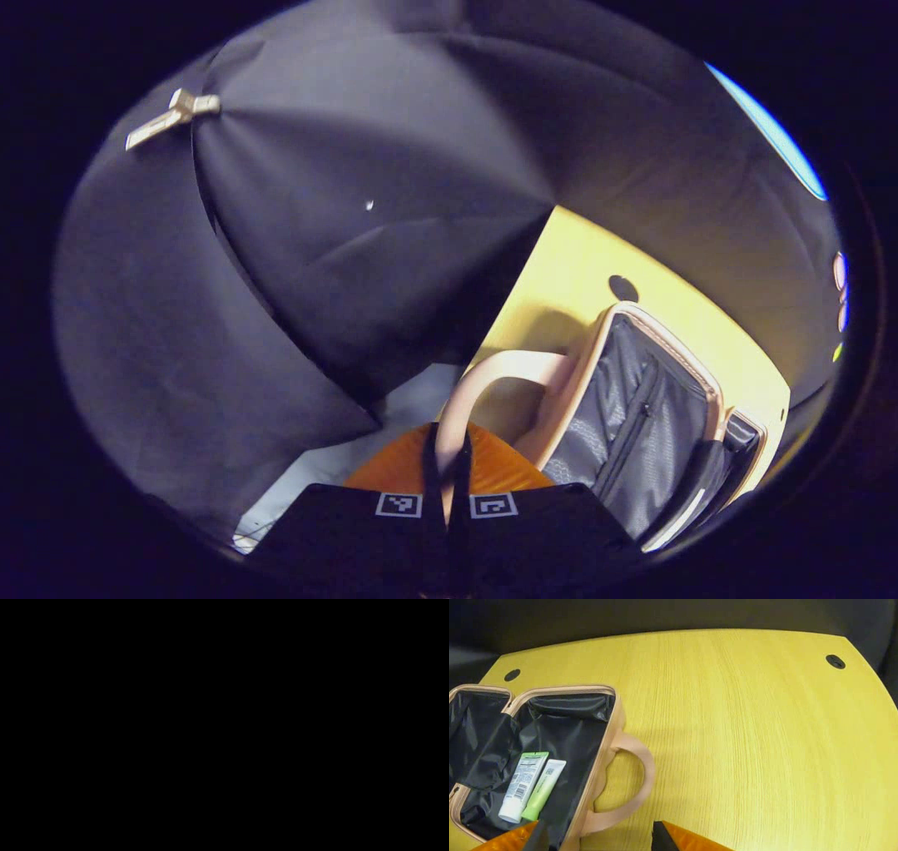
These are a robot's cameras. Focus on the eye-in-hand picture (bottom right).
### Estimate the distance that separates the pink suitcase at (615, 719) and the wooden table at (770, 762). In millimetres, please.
roughly 262 millimetres

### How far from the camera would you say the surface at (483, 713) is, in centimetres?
roughly 38.4 centimetres

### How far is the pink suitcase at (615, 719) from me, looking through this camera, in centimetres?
roughly 35.4 centimetres

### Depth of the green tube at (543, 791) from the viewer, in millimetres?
roughly 317 millimetres

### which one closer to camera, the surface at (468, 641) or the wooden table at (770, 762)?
the wooden table at (770, 762)

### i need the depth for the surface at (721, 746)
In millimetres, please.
roughly 387 millimetres

